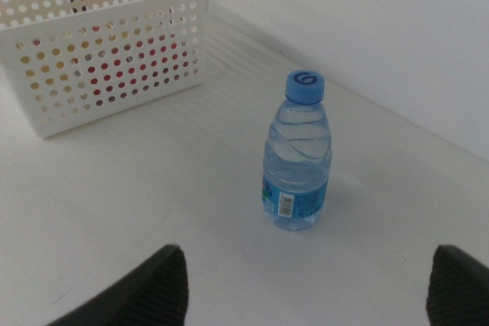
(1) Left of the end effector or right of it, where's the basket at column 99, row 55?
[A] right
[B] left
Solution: B
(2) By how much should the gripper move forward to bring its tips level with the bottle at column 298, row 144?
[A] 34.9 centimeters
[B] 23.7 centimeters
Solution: B
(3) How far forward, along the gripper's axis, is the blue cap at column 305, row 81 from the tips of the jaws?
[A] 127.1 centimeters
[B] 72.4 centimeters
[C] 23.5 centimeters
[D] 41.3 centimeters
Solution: C
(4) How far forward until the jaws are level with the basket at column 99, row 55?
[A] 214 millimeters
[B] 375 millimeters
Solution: B
